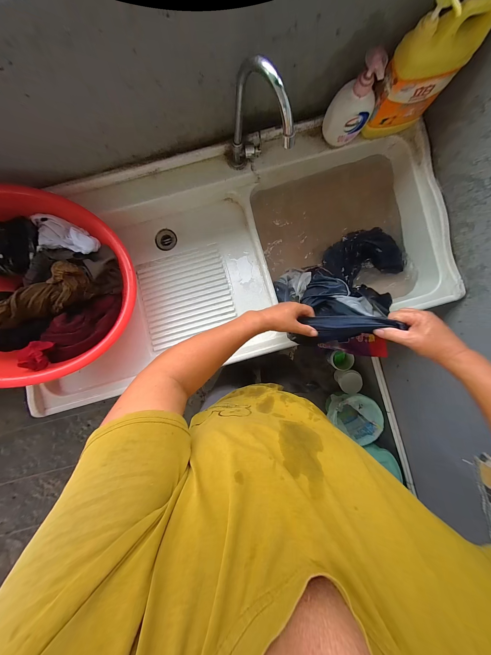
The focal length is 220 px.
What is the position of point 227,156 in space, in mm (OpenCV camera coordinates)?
(-47, -452, 573)

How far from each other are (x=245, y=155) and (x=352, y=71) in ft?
0.910

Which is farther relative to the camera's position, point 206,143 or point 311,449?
point 206,143

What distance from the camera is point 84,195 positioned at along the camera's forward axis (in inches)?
22.68

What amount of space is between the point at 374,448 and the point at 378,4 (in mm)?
1426

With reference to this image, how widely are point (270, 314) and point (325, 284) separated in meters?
0.318

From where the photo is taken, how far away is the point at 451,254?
22.75 inches

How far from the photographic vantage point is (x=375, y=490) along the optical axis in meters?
0.211

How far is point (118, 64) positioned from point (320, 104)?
443 millimetres

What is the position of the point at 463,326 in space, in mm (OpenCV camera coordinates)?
(621, -2, 615)

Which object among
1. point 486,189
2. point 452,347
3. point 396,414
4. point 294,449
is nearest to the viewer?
point 294,449

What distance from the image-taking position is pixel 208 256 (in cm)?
65.1

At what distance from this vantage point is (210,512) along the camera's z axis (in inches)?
6.78

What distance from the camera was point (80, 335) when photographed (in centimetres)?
52.1

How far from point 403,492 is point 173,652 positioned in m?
0.232

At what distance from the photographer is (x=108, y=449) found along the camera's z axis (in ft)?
0.668

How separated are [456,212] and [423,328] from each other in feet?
1.418

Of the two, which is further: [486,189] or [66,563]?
[486,189]

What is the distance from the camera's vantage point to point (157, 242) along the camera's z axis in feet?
2.186

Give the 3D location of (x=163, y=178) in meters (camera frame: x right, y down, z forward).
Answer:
(-0.219, -0.400, 0.579)

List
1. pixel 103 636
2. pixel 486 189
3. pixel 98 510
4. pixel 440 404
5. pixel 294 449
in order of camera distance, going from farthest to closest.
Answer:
pixel 440 404
pixel 486 189
pixel 294 449
pixel 98 510
pixel 103 636

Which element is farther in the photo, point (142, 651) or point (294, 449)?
point (294, 449)

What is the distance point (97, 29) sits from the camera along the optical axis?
0.310 meters
